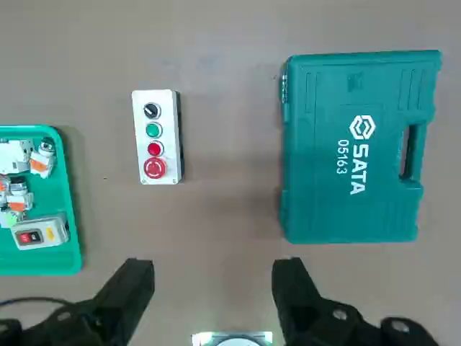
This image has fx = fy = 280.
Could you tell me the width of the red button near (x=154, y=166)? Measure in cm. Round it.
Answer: 4
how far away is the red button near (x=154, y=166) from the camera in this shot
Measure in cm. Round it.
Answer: 50
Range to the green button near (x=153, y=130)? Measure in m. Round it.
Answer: 0.49
